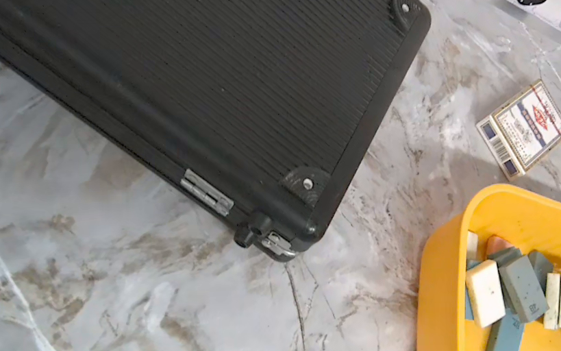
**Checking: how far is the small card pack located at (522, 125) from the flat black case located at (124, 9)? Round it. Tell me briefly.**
That's roughly 13 inches.

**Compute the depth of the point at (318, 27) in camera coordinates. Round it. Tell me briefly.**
I'd estimate 13 inches.

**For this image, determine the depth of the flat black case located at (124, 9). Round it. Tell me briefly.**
11 inches or so.

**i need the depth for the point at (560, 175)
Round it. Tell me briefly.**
It's about 18 inches away.

